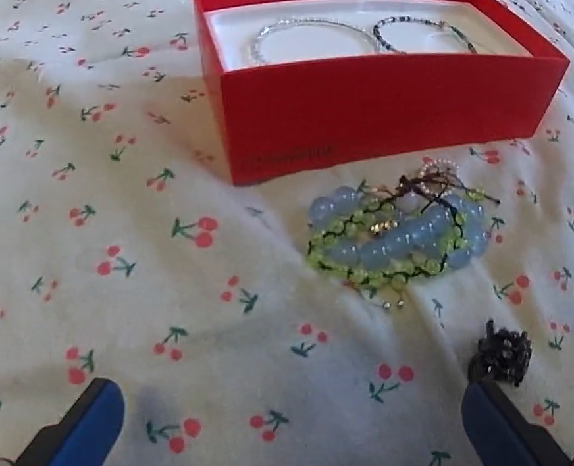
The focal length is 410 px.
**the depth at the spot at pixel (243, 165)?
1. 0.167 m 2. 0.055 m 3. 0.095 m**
1.

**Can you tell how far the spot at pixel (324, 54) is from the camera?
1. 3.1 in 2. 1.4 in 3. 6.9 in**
3.

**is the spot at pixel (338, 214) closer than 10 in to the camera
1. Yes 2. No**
1.

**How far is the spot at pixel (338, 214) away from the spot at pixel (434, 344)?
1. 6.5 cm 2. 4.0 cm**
1.

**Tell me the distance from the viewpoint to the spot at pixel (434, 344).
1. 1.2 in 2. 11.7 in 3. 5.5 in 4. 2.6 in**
3.

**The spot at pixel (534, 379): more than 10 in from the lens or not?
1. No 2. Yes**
1.

